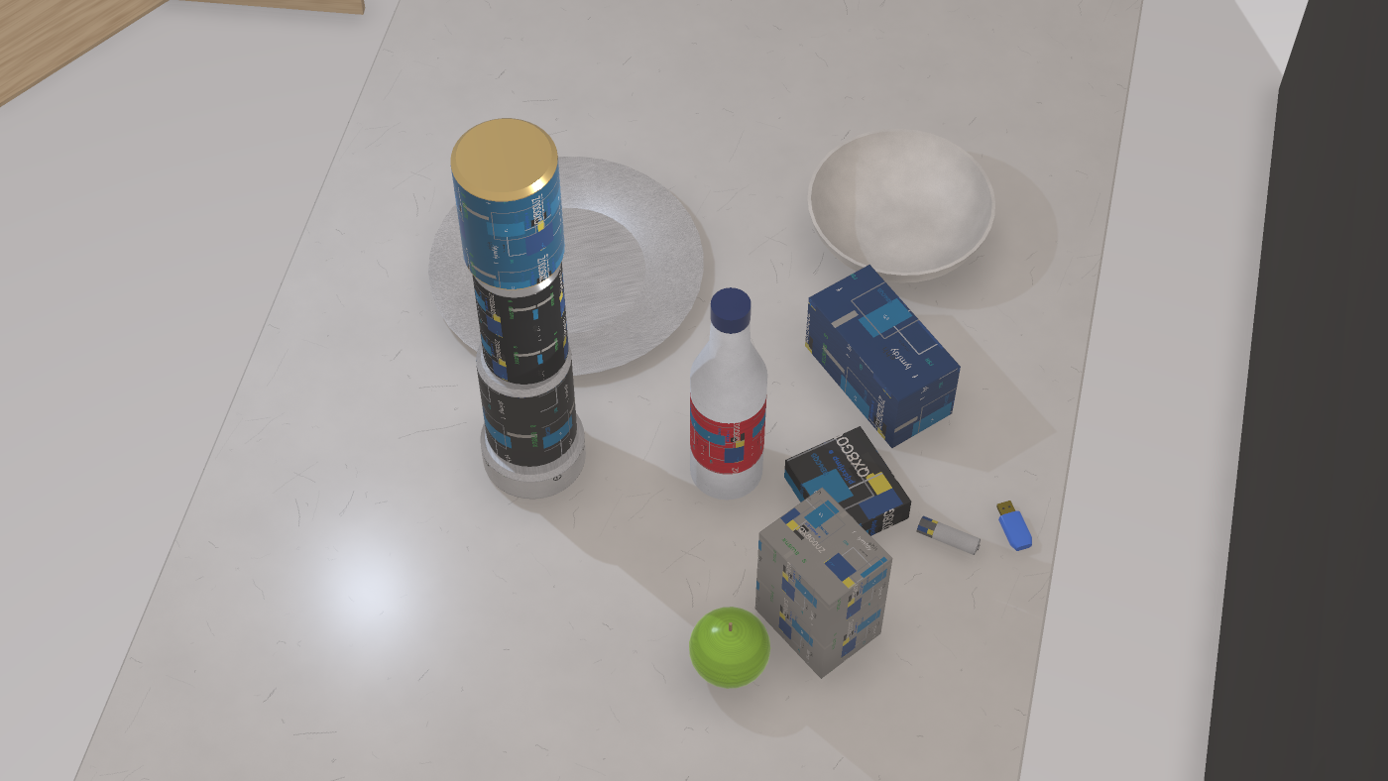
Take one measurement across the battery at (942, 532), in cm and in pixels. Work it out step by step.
Real span ~ 5.1 cm
Endpoints: (919, 523), (978, 547)
Span in pixels = sqrt((978 - 919)**2 + (547 - 523)**2) = 64 px
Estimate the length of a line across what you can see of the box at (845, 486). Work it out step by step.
Real span ~ 8.7 cm
Endpoints: (818, 445), (876, 532)
Span in pixels = sqrt((876 - 818)**2 + (532 - 445)**2) = 105 px
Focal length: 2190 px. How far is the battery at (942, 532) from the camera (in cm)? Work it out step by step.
Distance from the camera = focal length * real span / span in pixels = 2190 * 5.1 / 64 = 174.5 cm
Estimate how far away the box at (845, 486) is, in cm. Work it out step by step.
Distance from the camera = focal length * real span / span in pixels = 2190 * 8.7 / 105 = 181.5 cm
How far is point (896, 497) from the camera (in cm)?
176.0
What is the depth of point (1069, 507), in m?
2.714
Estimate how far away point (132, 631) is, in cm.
261.5
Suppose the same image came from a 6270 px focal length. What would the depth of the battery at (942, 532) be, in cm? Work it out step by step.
Distance from the camera = focal length * real span / span in pixels = 6270 * 5.1 / 64 = 499.6 cm
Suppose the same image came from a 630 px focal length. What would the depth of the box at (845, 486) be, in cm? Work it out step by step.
Distance from the camera = focal length * real span / span in pixels = 630 * 8.7 / 105 = 52.2 cm
